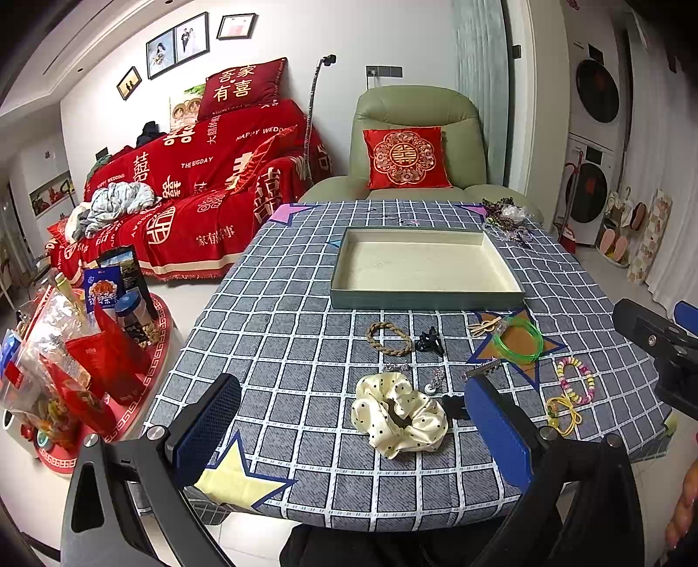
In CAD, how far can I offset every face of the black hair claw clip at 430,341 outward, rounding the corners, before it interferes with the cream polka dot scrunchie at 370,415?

Approx. 7cm.

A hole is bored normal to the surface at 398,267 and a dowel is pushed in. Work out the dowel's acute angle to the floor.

Approx. 90 degrees.

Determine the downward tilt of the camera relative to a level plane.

Approx. 36 degrees.

